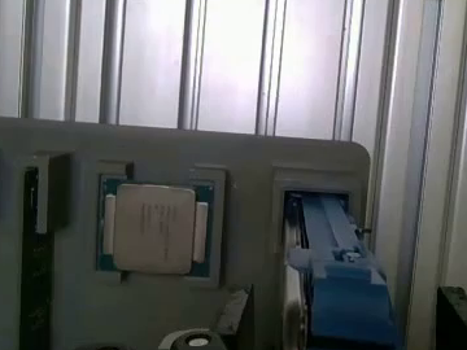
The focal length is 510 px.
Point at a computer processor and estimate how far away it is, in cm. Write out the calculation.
Pixel: (155, 227)
Edges: (100, 223), (211, 231)
Apparent span = sqrt((211 - 100)**2 + (231 - 223)**2) = 111 px
Physical span ~ 5.3 cm
Depth = focal length * physical span / apparent span = 510 * 5.3 / 111 = 24.4 cm
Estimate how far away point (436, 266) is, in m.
0.269
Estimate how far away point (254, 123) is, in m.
0.256
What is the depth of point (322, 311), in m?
0.110
